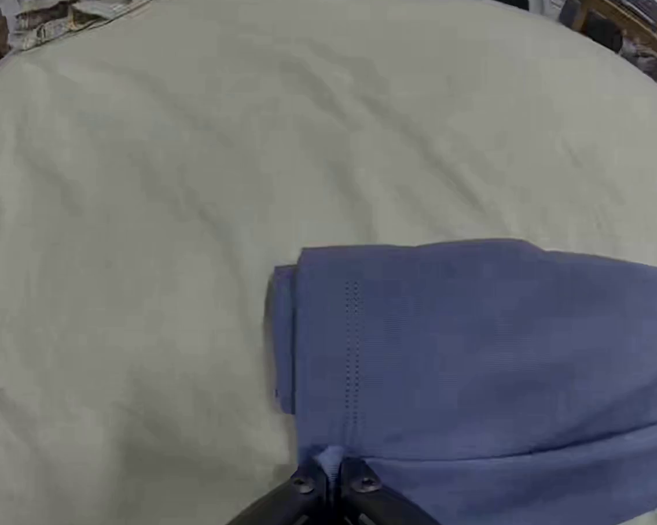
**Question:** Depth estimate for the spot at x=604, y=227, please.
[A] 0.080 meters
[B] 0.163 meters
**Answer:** [B] 0.163 meters

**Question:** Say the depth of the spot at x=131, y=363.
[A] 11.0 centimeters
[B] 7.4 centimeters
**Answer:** [A] 11.0 centimeters

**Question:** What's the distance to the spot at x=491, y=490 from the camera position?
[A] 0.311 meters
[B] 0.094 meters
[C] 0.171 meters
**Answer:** [B] 0.094 meters

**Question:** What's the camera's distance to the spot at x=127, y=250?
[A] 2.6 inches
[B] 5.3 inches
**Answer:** [B] 5.3 inches

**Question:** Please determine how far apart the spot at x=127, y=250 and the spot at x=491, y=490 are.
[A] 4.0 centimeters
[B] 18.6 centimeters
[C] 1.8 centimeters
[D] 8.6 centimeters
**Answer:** [B] 18.6 centimeters

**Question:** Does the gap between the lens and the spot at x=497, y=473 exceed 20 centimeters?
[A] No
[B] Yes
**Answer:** [A] No

